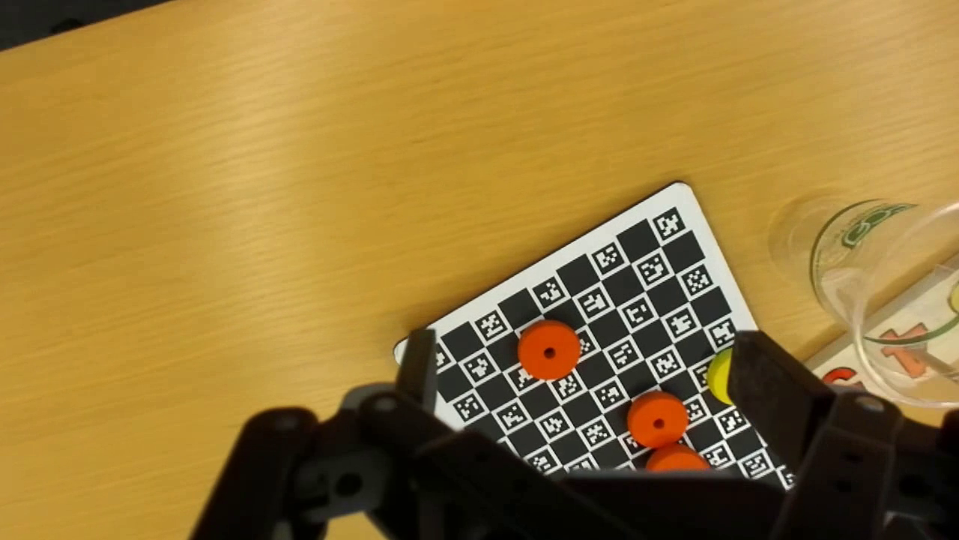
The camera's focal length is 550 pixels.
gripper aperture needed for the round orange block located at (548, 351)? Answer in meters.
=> 0.037 meters
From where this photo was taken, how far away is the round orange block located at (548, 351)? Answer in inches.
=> 13.2 inches
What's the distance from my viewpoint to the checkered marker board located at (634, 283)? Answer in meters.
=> 0.328 meters
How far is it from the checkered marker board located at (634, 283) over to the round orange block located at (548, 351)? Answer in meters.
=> 0.066 meters
